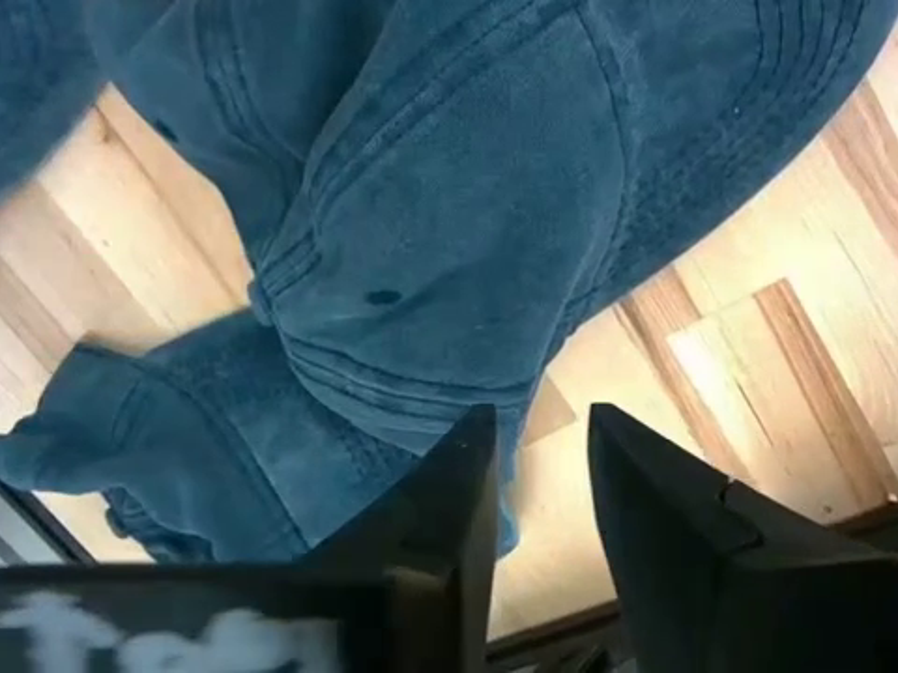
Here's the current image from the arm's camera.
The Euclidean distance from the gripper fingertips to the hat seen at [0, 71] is 23.7 cm.
